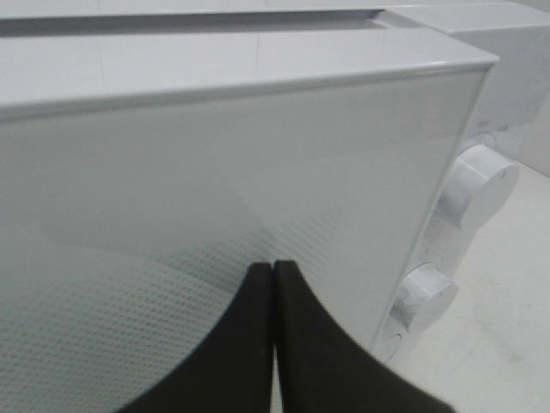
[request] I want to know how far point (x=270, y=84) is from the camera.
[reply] 97 mm.
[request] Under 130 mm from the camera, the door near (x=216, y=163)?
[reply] Yes.
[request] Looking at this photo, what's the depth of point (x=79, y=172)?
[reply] 86 mm.
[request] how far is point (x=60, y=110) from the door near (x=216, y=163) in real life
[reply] 35 mm.
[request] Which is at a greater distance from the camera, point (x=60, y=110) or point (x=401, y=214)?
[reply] Point (x=401, y=214).
